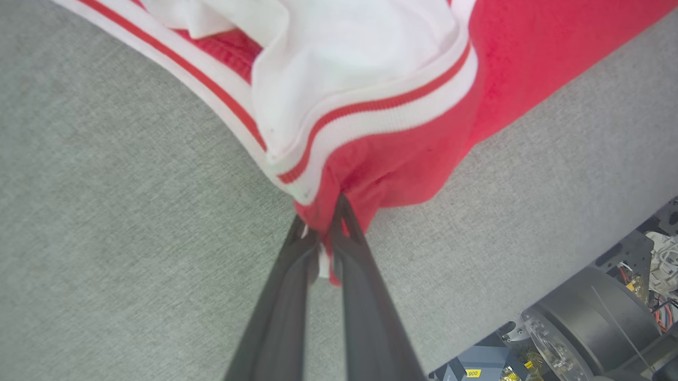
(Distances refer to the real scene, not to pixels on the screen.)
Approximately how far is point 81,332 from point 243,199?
0.117 meters

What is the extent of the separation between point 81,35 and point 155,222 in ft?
0.276

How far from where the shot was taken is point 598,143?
5.73 inches

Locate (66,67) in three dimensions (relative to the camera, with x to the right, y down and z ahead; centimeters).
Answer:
(-11.4, -5.2, 10.3)

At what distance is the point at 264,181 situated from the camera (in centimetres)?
12.4

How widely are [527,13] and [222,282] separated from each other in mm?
194

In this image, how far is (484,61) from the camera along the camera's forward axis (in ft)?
0.388

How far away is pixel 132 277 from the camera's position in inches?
5.12

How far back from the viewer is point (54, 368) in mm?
140

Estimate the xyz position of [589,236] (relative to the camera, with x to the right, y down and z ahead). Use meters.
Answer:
(0.161, 0.030, 0.166)

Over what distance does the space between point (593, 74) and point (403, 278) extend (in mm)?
149

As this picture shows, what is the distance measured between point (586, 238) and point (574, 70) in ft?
0.352

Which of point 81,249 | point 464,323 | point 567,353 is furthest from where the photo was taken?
point 567,353

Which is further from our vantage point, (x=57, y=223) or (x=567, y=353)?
(x=567, y=353)

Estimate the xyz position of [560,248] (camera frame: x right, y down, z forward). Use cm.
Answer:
(14.1, 3.7, 16.6)

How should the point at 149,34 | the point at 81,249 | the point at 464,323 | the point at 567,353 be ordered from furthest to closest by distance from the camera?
1. the point at 567,353
2. the point at 464,323
3. the point at 81,249
4. the point at 149,34

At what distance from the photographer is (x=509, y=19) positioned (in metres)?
0.114

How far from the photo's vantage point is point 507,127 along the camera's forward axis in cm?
13.3

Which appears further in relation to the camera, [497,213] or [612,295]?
[612,295]

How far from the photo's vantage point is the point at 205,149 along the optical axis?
4.63 inches

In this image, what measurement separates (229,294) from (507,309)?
17.5cm

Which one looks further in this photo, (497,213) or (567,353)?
(567,353)

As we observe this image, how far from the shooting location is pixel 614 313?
317mm
